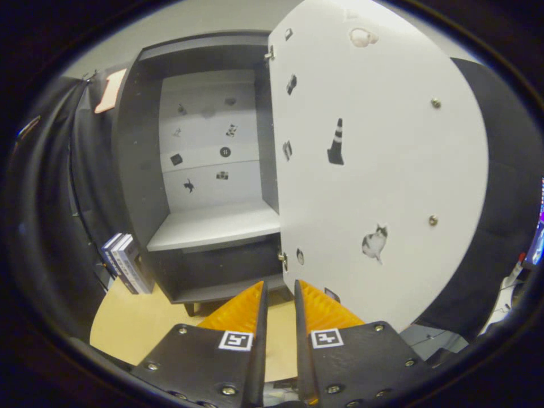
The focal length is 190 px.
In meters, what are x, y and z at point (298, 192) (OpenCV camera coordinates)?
(0.045, -0.023, 0.318)

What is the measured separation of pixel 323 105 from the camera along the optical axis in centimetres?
20.3

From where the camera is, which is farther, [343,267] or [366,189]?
[343,267]

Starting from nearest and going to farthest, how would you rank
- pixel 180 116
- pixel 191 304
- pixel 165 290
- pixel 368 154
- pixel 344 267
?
pixel 368 154 → pixel 344 267 → pixel 165 290 → pixel 191 304 → pixel 180 116

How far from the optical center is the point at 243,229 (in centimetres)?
44.2

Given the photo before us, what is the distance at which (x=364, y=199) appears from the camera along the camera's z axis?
17.7 centimetres

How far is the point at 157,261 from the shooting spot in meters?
0.388

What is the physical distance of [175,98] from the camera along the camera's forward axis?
51.5 centimetres

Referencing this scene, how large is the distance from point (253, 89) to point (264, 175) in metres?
0.405

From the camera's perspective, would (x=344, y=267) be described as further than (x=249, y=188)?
No

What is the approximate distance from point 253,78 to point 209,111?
9.30 inches

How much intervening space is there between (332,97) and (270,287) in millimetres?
511

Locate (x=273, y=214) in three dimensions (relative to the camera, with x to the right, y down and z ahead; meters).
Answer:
(0.004, 0.035, 0.537)

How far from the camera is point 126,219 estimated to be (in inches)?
11.98

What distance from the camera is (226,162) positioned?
0.639 meters

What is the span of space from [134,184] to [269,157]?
383 millimetres

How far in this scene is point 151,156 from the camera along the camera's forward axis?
47.0 centimetres

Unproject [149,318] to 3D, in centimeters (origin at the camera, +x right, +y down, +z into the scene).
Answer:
(-40.9, 41.8, 38.9)

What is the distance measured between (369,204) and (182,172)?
61.0 centimetres

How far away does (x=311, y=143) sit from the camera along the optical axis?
0.251 meters

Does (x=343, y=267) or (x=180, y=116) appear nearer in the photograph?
(x=343, y=267)

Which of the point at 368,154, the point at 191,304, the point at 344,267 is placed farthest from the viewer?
the point at 191,304

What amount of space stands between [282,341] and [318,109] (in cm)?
58.5
